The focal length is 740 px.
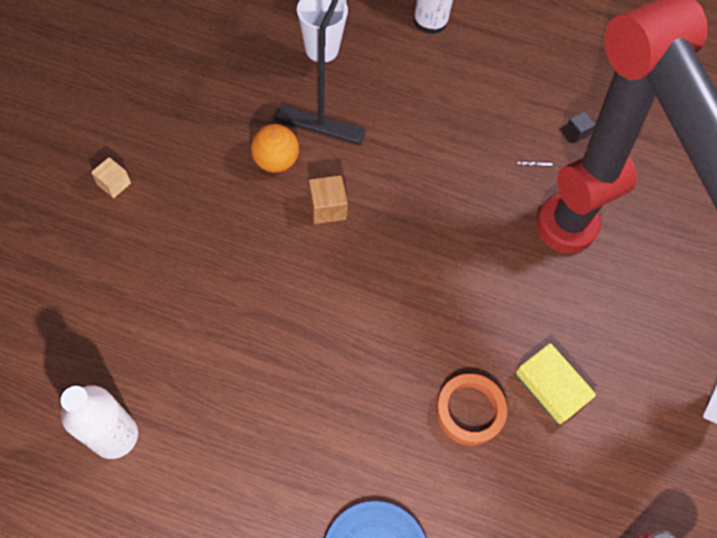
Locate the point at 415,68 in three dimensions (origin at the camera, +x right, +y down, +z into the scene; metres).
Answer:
(0.107, -0.379, 1.395)

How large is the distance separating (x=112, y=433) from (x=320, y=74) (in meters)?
0.63

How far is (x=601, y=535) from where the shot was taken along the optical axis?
41.51 inches

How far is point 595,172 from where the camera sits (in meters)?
1.08

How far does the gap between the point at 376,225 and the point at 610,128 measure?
0.41 m

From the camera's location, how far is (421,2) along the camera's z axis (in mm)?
1379

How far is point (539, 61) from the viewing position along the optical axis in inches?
55.96

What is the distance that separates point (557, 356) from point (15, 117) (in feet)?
3.31

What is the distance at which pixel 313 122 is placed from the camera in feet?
4.31

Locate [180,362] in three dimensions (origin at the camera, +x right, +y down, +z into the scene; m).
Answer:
(-0.271, 0.143, 1.126)

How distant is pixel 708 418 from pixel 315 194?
0.69 metres

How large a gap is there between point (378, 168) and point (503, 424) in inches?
19.28

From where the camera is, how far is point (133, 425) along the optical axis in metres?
1.06

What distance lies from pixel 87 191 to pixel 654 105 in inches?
41.05

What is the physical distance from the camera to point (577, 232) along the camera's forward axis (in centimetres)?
122.2

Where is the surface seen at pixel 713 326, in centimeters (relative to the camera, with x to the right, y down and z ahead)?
(58.1, 9.4, 120.4)

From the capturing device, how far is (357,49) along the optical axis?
1407 mm

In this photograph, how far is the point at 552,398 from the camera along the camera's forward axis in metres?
1.10

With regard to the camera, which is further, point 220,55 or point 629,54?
point 220,55
